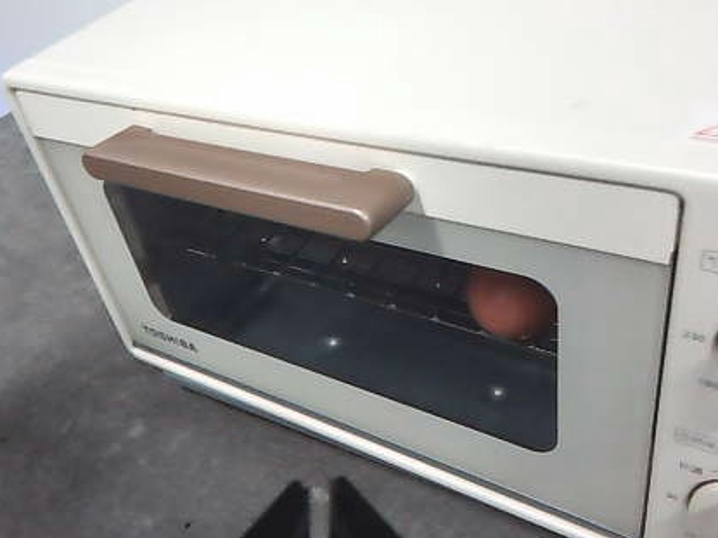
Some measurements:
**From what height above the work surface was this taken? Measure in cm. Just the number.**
31.9

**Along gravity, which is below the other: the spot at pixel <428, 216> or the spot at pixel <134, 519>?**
spot at pixel <134, 519>

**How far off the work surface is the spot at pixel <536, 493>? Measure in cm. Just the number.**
4.3

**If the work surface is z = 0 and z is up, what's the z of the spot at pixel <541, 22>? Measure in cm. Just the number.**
20.6

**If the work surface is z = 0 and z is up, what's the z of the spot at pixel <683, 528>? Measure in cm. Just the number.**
6.4

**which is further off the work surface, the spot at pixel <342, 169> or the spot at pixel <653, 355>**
spot at pixel <342, 169>

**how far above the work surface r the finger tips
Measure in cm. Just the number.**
21.9

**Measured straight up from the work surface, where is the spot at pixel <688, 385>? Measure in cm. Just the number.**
13.4

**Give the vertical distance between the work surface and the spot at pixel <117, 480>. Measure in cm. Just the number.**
0.0

